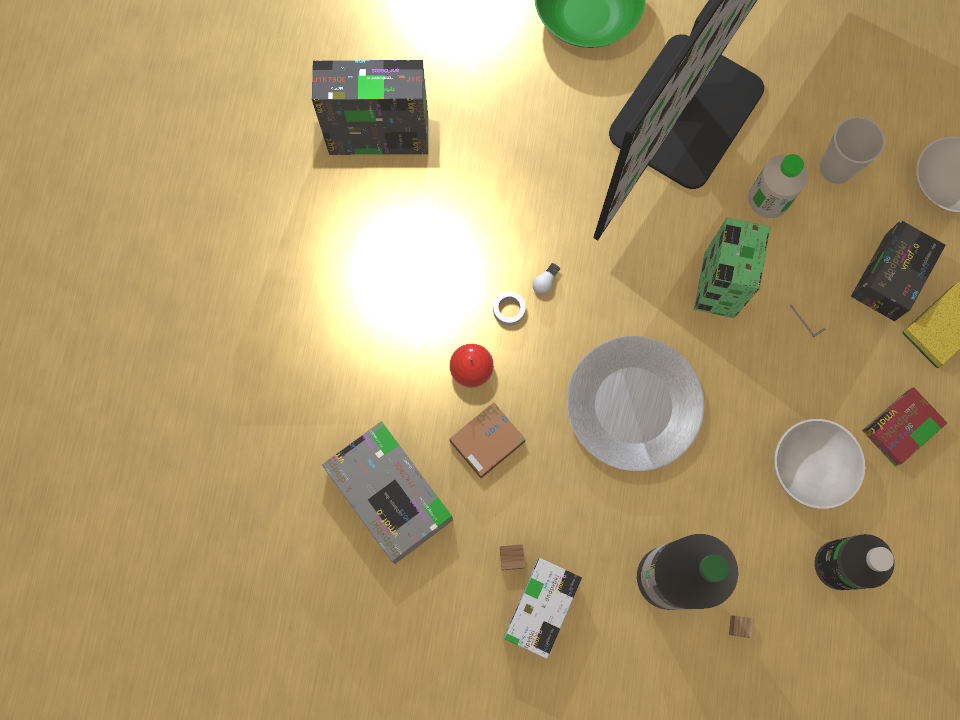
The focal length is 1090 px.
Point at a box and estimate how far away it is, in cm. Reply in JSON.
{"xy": [732, 268], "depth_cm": 147.1}
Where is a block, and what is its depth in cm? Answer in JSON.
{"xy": [741, 626], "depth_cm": 148.4}
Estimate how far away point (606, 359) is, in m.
1.582
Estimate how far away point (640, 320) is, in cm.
161.0
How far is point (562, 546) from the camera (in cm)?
153.4
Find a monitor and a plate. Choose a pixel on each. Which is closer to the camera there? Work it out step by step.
Monitor: pixel (669, 99), depth ≈ 133.7 cm
Plate: pixel (635, 403), depth ≈ 157.7 cm
Compare the depths: 133.7 < 157.7
Closer to the camera: monitor
